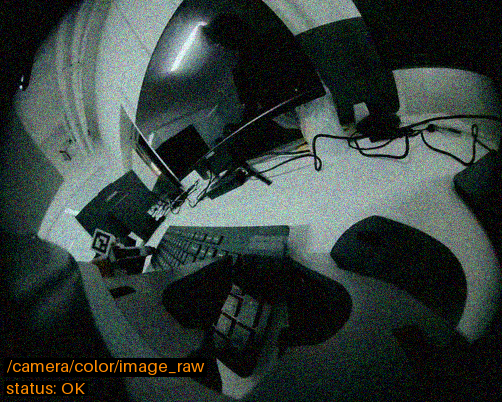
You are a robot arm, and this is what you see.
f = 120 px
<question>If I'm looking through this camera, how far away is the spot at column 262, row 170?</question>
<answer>11.8 in</answer>
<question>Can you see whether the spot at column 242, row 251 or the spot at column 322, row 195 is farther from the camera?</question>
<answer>the spot at column 322, row 195</answer>
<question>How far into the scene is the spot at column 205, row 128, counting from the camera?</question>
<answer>10.4 in</answer>
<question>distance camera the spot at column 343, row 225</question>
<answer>4.1 in</answer>
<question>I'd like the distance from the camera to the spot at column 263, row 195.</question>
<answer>8.8 in</answer>
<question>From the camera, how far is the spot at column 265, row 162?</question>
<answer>13.1 in</answer>
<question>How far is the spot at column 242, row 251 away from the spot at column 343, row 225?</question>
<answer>4.2 in</answer>
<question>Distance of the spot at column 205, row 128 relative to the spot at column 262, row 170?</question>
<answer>7.3 in</answer>
